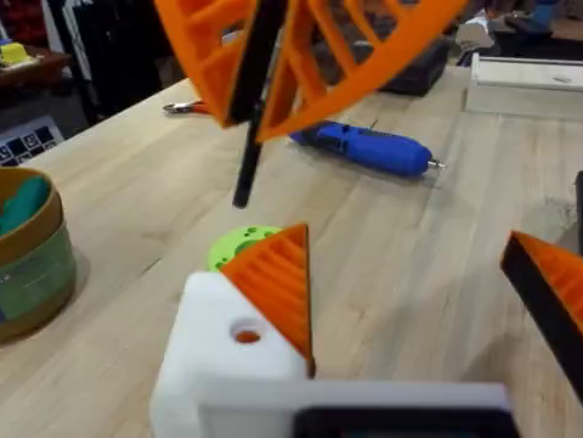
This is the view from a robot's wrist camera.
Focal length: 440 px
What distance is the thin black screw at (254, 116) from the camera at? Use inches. approximately 4.4 inches
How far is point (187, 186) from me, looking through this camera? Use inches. approximately 22.1 inches
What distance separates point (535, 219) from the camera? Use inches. approximately 18.5 inches
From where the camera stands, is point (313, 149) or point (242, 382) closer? point (242, 382)
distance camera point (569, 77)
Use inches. approximately 26.5 inches
